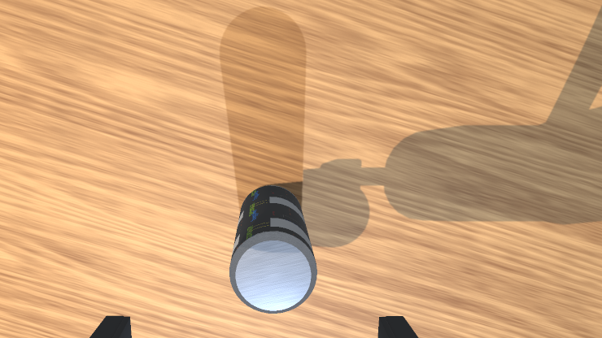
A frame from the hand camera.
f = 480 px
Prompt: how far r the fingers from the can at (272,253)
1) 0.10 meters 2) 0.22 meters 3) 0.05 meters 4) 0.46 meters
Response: 1

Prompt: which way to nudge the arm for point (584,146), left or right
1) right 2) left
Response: 1

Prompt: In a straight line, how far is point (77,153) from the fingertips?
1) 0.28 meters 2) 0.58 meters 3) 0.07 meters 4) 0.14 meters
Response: 1

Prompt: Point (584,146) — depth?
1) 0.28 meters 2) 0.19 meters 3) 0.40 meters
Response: 3

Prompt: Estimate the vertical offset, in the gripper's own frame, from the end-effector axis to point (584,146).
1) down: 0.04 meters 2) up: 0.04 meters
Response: 2

